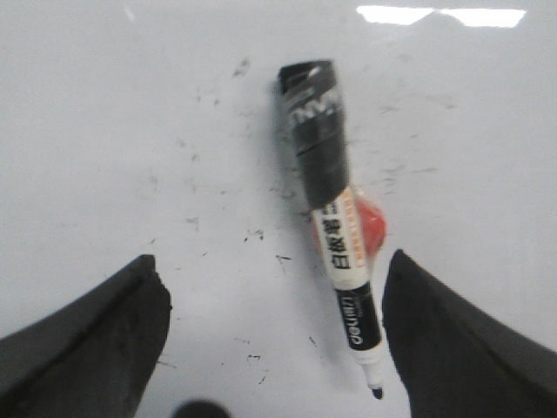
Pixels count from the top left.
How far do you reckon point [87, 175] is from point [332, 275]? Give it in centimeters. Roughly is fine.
11 centimeters

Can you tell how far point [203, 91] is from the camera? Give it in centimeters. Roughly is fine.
17 centimeters

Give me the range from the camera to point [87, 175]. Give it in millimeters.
182 millimeters

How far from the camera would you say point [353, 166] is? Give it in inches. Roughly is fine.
7 inches

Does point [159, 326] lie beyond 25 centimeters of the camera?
no

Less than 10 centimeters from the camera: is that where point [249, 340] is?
no

